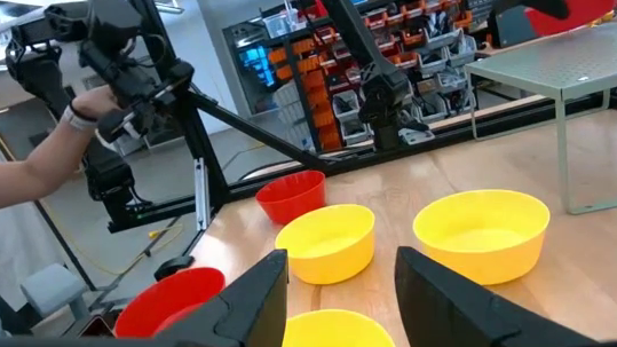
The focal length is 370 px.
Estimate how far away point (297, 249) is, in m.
0.468
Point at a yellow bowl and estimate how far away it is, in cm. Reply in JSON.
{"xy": [480, 227], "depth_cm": 40.5}
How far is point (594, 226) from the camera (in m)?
0.362
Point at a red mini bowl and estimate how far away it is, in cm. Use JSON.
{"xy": [182, 292], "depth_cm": 44.1}
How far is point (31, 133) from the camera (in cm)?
409.3
